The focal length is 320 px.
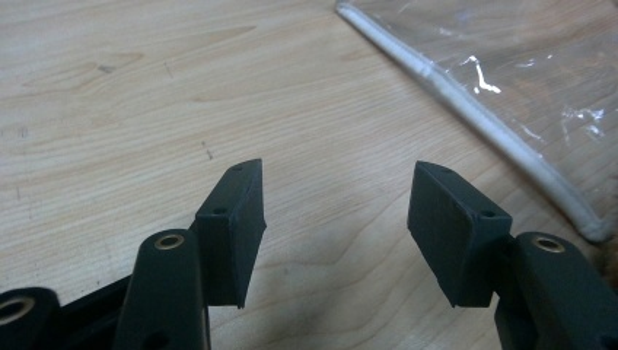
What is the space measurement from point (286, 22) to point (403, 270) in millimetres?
176

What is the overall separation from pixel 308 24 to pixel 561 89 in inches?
6.58

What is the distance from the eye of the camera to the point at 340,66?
0.636 feet

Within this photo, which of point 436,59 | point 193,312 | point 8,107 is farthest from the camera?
point 436,59

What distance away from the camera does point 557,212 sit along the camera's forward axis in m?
0.148

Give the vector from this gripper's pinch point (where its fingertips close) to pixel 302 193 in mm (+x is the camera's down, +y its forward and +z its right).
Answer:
(1, 31, -13)

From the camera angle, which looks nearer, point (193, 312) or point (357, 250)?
point (193, 312)

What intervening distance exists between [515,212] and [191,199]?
0.148 metres

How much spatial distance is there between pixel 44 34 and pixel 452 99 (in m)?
0.248

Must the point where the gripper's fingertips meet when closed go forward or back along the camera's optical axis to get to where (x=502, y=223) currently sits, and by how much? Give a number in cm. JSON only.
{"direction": "back", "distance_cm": 4.2}

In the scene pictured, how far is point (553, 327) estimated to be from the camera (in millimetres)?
51

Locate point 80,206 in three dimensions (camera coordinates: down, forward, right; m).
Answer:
(0.013, 0.134, -0.097)

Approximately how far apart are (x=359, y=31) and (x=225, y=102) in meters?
0.109

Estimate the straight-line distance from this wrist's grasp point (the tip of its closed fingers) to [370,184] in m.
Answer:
0.041

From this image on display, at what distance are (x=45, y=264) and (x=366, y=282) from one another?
0.124 meters

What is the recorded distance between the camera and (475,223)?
2.82 inches

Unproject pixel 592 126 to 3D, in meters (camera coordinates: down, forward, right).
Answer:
(-0.028, 0.180, 0.162)

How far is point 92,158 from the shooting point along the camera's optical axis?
14.7cm

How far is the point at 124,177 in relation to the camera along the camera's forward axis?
14.3 cm

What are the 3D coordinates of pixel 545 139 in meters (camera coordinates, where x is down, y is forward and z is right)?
(-0.020, 0.172, 0.130)

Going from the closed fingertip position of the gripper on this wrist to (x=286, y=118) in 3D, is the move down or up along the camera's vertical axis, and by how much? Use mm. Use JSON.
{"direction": "up", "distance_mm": 37}

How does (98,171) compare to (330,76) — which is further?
(330,76)

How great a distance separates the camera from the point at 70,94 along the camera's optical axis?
167 millimetres

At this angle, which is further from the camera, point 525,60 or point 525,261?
point 525,60

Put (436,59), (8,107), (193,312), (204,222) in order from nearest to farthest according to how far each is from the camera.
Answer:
1. (193,312)
2. (204,222)
3. (8,107)
4. (436,59)

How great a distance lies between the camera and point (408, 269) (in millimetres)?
129

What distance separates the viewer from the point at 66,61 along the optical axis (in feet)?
0.593
